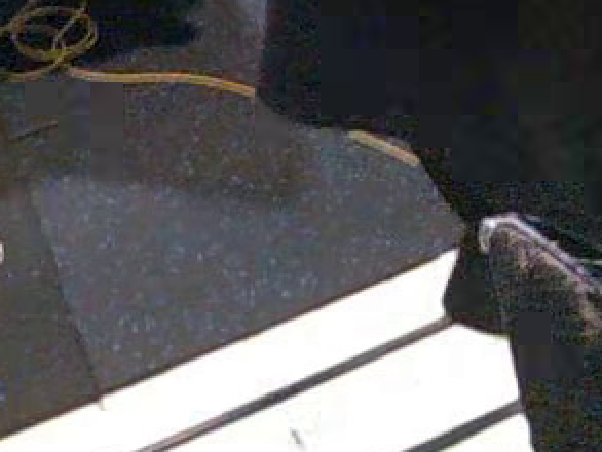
- ok so the point at (128, 354) and the point at (555, 329), which one is further away from the camera in this shot
= point at (128, 354)
- What's the camera depth reading for the point at (496, 264)? In inches, please. Roughly is fine.
= 4
- distance camera the point at (163, 272)
In inches, please. Roughly is fine.
= 41
- In this image, is the point at (284, 194) over 20in away from the camera? Reply YES or NO.
= YES
